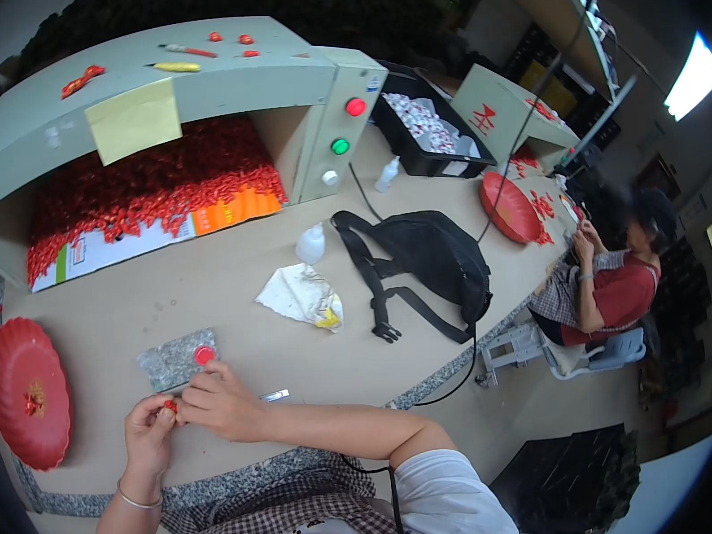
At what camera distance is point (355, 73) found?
1.003 feet

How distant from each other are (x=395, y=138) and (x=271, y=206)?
0.430 m

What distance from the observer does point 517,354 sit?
1174mm

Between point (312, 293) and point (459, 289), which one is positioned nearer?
point (312, 293)

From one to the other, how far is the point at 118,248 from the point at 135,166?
18.1 centimetres

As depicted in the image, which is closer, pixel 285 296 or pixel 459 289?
pixel 285 296

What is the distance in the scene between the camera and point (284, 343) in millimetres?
392

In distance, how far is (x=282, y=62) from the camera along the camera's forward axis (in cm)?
24.7

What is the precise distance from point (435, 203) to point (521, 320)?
2.941 feet

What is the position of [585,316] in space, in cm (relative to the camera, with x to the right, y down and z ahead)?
(83.8, 18.7, 73.4)

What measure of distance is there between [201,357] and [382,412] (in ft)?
0.828

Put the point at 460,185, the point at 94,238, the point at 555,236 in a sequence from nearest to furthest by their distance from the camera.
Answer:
the point at 94,238
the point at 460,185
the point at 555,236

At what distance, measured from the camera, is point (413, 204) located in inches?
24.61

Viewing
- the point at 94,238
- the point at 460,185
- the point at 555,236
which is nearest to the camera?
the point at 94,238

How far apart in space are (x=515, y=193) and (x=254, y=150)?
88.8 cm

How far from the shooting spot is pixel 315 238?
42.0cm

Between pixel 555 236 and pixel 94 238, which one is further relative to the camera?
pixel 555 236

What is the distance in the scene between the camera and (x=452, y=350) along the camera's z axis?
0.482 meters

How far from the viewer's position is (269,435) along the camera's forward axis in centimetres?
27.0

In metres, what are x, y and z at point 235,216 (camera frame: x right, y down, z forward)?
(-0.209, -0.088, 0.444)

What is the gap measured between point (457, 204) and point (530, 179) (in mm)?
760

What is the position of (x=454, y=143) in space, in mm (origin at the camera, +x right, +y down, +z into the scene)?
(354, -431, 865)

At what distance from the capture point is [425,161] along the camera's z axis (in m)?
0.649
